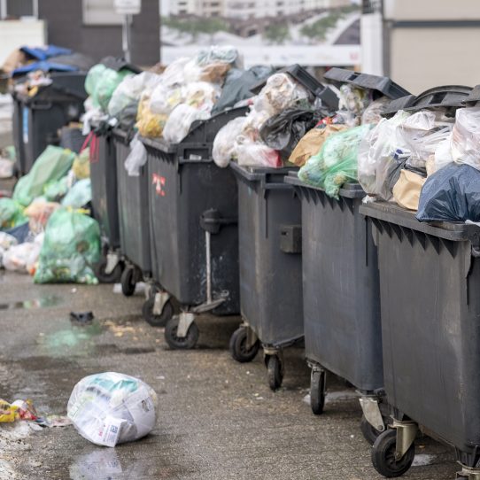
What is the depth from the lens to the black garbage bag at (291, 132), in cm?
1223.9
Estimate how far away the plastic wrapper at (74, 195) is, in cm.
2079.3
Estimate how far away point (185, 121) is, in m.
14.412
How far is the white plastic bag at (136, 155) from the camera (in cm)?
1617.7
